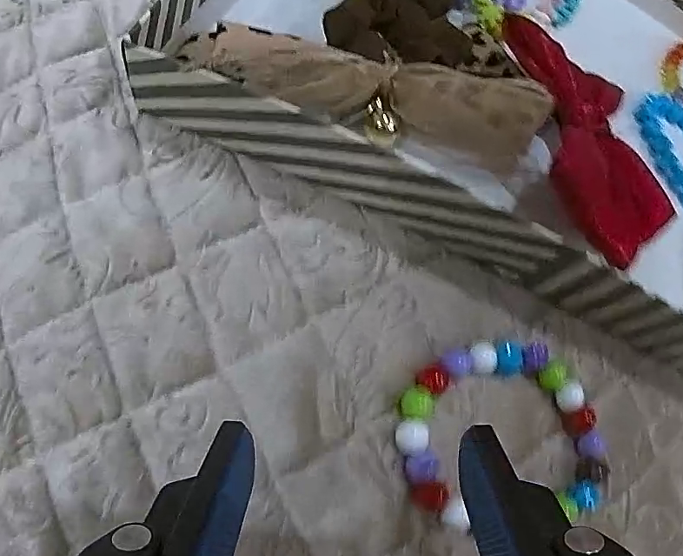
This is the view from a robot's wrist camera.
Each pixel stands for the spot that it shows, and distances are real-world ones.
Question: Pixel (609,445) and pixel (679,351): distance?
Answer: 4.2 centimetres

Question: For this photo, is pixel (659,283) or pixel (417,504) closer to the camera?
Answer: pixel (417,504)

Question: Give the depth of pixel (135,243) relative to the camera.
Answer: 15.9 centimetres

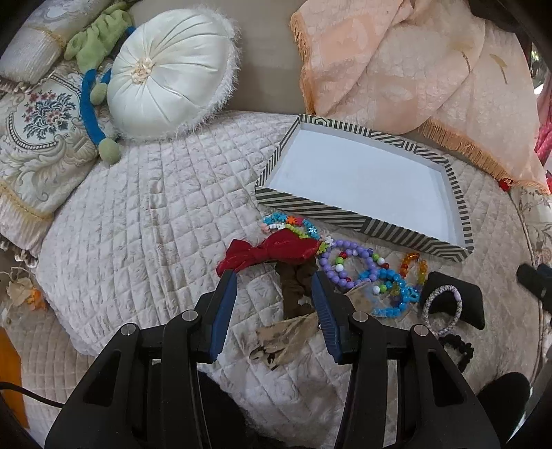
Question: Pixel (275,344) and pixel (253,93): distance?
Answer: 56.2 centimetres

Question: For this photo, is pixel (217,208) or pixel (406,256) closer to the camera?
Answer: pixel (406,256)

Question: Give the depth of pixel (253,93) relative to the camera.
Answer: 48.7 centimetres

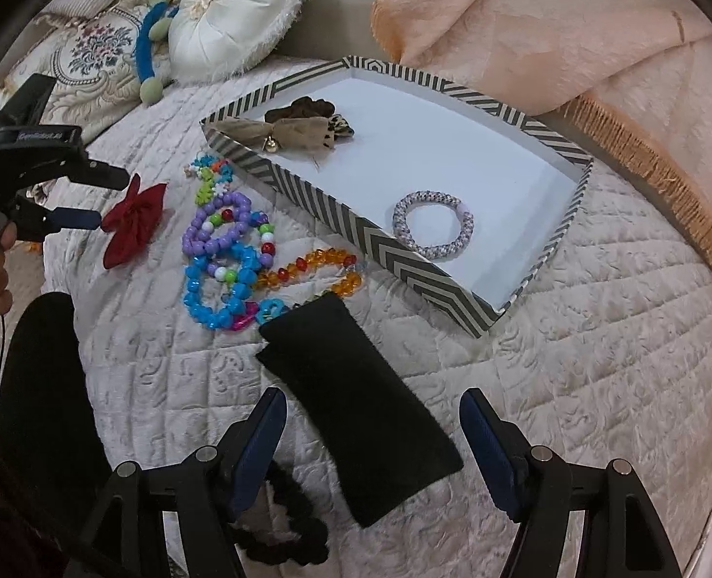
Question: Pixel (345,263) and pixel (260,530): distance?
Answer: 16.0 centimetres

Question: For this photo, is pixel (212,469) or pixel (260,530) closer to the camera?
Answer: pixel (212,469)

Question: Give the depth of pixel (465,273) relative to the camera.
Answer: 17.9 centimetres

